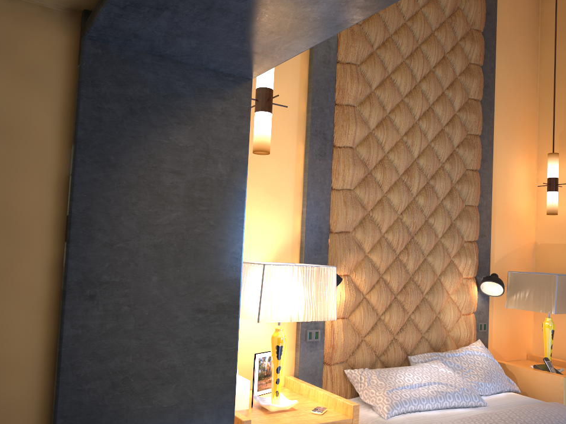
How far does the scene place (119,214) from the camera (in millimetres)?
1622

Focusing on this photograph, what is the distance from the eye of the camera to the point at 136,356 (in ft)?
5.36

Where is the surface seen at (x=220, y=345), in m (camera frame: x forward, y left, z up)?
(1.78, 0.21, -0.46)

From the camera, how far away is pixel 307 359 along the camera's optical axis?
340 cm

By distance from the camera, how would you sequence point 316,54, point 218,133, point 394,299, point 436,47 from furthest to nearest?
point 436,47 > point 394,299 > point 316,54 > point 218,133

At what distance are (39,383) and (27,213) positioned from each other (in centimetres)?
50

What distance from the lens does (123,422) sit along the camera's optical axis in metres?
1.60

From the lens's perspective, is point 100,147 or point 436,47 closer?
point 100,147

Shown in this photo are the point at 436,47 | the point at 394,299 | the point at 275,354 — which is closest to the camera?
the point at 275,354

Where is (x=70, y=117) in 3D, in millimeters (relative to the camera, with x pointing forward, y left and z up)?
(1597, 649, 287)

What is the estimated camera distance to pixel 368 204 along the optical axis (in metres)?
3.68

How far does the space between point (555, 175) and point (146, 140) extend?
3.96 meters

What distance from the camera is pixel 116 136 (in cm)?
163

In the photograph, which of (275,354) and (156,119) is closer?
(156,119)

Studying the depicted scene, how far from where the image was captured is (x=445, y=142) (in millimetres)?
4106

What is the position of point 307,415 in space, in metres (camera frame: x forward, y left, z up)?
(2.78, -0.13, -1.09)

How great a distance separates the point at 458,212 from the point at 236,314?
283 centimetres

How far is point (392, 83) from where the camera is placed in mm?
3843

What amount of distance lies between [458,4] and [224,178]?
3.32 metres

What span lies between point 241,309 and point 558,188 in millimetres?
3376

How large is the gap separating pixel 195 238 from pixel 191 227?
38 mm

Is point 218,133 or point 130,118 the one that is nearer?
point 130,118

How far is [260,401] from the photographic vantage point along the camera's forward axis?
2858mm
